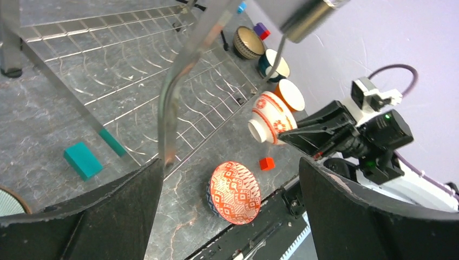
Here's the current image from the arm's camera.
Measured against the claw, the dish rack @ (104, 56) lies left.
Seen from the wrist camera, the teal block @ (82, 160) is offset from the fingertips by 21.2 cm to the left.
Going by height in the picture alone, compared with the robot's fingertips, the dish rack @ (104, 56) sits higher.
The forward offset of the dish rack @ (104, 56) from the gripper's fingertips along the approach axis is 32.0 cm.
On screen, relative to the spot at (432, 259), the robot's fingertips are higher.
